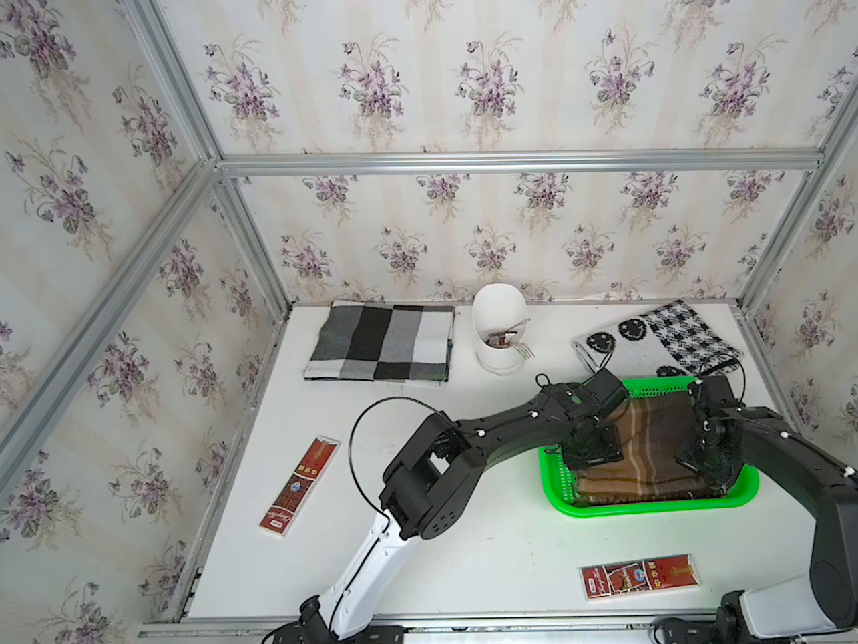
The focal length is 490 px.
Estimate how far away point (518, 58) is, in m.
0.856
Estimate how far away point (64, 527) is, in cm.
64.8
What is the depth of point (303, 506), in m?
0.894
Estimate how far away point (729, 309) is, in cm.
124.0
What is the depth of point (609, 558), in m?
0.844
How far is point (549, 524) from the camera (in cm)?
87.8
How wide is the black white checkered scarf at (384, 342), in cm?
30.7
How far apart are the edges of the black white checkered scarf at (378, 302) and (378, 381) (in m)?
0.231
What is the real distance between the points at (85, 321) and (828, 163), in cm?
129.0
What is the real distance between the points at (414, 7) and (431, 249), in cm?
48.4
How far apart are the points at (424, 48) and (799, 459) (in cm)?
84.3
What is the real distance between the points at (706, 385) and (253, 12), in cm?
93.4
